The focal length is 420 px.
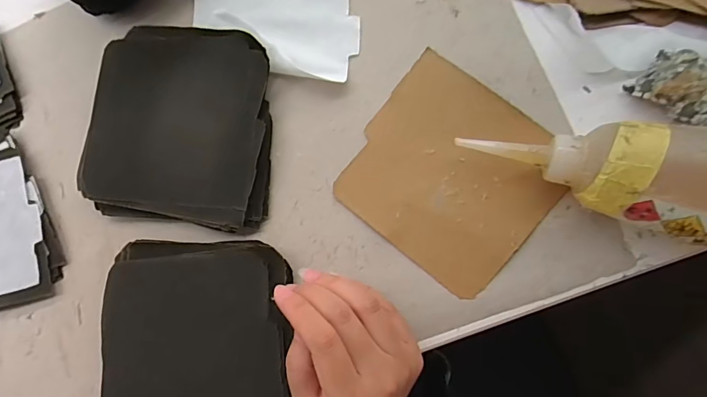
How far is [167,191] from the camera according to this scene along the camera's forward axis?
0.311 m

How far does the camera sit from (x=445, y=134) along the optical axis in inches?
12.09

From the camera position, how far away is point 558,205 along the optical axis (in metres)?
0.296

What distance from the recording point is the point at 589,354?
2.265 feet

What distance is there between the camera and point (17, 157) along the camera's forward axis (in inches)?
13.18

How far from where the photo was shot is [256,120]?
30.9 cm

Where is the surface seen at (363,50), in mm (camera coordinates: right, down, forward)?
(7, -112, 326)

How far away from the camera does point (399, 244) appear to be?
302 mm

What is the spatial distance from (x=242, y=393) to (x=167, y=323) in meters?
0.076

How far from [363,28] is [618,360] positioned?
601 millimetres

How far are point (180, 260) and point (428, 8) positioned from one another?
0.871 ft

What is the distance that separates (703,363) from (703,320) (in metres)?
0.069

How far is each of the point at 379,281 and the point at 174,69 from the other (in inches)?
8.83

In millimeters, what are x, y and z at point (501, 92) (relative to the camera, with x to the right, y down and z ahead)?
(104, -75, 311)

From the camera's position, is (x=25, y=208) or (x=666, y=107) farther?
(x=25, y=208)

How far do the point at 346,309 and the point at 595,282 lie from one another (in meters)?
0.166

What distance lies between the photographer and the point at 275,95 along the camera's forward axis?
1.085 ft

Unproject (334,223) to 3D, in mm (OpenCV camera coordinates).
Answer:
(-14, 18, 311)

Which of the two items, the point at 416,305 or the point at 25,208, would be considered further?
the point at 25,208

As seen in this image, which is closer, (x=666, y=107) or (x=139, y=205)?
(x=666, y=107)

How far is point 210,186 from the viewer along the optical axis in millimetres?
306
